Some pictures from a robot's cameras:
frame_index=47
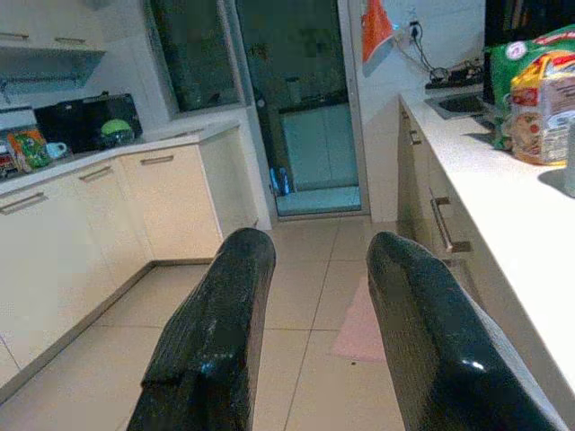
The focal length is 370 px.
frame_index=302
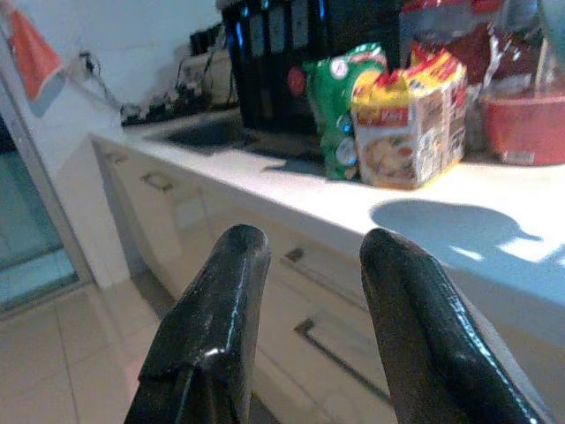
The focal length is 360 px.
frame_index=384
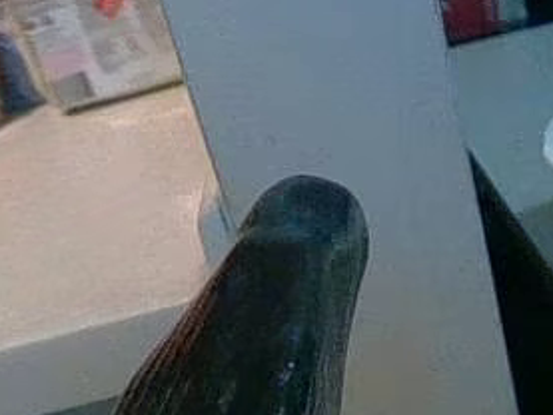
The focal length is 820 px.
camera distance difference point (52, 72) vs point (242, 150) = 321 mm
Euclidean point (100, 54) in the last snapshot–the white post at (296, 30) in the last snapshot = 358 mm
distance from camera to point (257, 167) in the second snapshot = 612 mm
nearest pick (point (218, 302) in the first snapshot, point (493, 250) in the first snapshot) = point (218, 302) in the first snapshot
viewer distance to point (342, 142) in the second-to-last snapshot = 460 mm
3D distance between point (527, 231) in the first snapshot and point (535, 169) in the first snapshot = 186 mm
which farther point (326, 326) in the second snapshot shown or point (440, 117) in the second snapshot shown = point (326, 326) in the second snapshot shown
